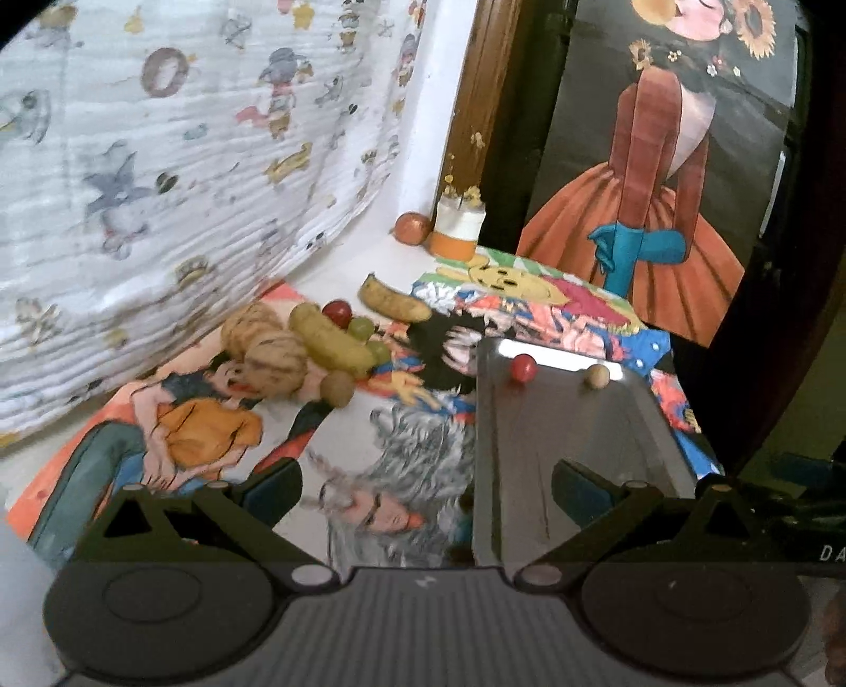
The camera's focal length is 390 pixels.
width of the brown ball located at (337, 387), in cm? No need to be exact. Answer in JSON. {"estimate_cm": 3}
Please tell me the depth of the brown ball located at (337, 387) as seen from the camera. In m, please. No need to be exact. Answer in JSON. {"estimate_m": 0.29}
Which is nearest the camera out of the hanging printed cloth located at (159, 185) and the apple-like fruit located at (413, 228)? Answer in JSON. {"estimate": "hanging printed cloth"}
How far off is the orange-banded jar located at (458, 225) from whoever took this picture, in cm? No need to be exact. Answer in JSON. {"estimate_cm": 61}
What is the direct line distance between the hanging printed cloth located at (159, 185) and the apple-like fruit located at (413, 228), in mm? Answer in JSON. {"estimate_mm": 514}
